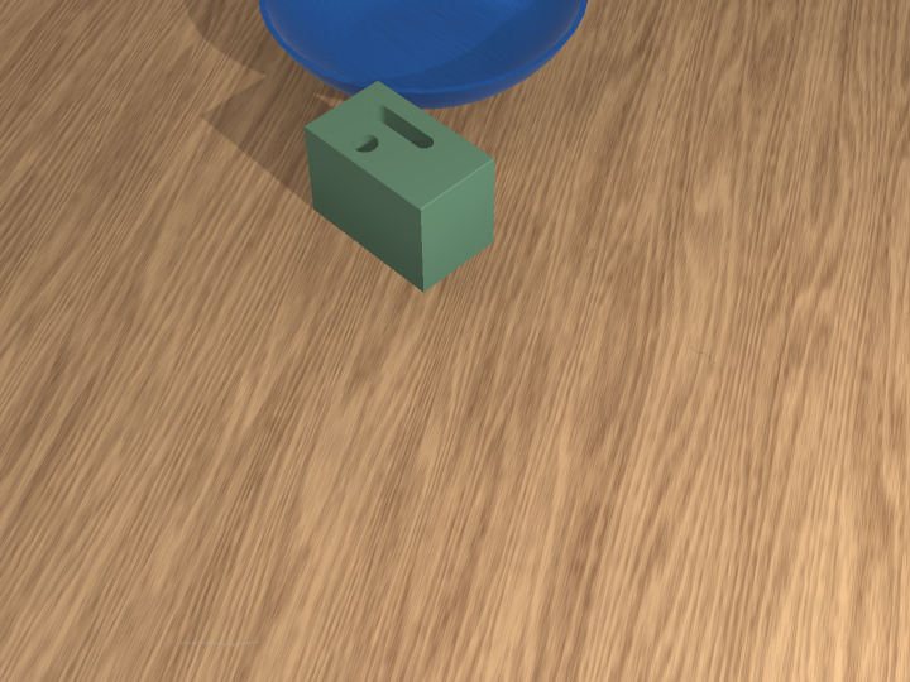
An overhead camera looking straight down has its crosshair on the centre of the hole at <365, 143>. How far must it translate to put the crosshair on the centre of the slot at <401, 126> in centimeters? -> 2 cm.
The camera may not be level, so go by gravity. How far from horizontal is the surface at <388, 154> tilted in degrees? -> 0 deg.
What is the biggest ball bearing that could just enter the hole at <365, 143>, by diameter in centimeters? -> 1 cm.
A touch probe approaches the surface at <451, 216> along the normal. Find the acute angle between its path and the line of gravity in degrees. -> 90 deg.
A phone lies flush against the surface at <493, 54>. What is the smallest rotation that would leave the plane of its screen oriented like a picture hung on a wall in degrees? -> 88 deg.
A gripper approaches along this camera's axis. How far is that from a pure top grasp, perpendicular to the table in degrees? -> 40 deg.
